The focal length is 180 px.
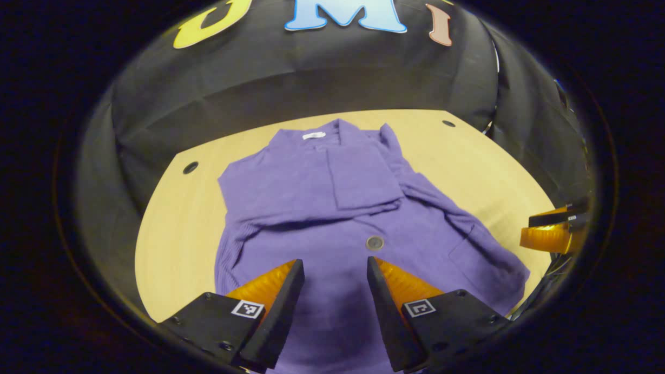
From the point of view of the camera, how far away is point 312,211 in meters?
0.239

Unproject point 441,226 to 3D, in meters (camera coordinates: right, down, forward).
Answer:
(0.171, 0.070, 0.227)

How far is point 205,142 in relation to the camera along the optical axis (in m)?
0.515

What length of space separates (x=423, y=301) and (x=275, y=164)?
33.2 centimetres

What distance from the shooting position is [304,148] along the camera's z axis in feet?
1.238

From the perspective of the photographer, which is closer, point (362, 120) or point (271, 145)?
point (271, 145)

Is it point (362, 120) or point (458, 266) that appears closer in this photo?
point (458, 266)

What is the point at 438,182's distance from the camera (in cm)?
31.1

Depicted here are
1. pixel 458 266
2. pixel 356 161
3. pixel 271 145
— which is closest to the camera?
pixel 458 266

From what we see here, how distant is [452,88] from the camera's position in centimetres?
52.8

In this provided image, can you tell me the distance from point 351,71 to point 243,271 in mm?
655

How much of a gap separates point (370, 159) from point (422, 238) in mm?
182

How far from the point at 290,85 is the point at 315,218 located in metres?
0.489

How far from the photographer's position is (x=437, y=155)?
1.242 feet

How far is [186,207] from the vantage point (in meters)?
0.294

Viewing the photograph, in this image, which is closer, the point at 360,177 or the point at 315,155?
the point at 360,177

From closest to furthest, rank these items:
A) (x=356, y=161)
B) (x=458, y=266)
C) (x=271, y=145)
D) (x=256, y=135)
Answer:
(x=458, y=266) → (x=356, y=161) → (x=271, y=145) → (x=256, y=135)

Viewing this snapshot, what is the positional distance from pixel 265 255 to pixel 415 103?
30.43 inches

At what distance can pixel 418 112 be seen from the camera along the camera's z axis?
589mm

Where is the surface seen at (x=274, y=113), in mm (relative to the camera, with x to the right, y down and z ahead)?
(-199, -286, 522)

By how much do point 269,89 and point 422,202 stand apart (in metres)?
0.555

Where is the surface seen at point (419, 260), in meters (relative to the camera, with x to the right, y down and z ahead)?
(0.118, 0.113, 0.195)

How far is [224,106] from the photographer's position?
44.5 cm
